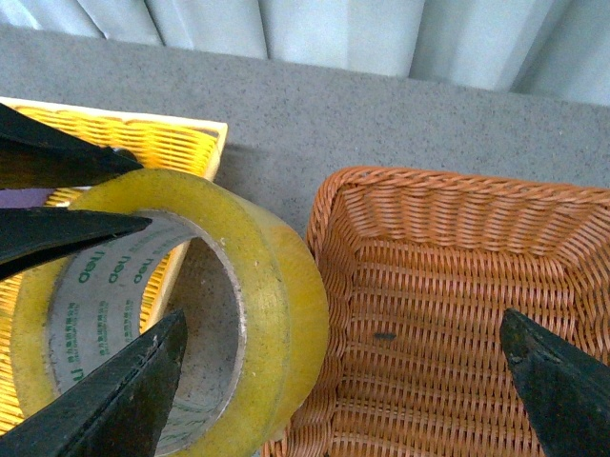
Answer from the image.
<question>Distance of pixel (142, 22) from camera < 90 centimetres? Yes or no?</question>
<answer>Yes.</answer>
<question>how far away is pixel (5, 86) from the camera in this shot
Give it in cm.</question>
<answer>Estimated at 48.1 centimetres.</answer>
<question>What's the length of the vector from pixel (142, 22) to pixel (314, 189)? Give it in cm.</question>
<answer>32.0 centimetres</answer>
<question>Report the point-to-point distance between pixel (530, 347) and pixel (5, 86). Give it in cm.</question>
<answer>~62.5 centimetres</answer>
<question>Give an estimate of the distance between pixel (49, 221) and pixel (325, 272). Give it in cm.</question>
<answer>Just about 18.9 centimetres.</answer>
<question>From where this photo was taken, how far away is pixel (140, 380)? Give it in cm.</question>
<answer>That's 7.6 centimetres.</answer>
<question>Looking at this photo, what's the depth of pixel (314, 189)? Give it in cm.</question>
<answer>Depth: 37.0 centimetres.</answer>
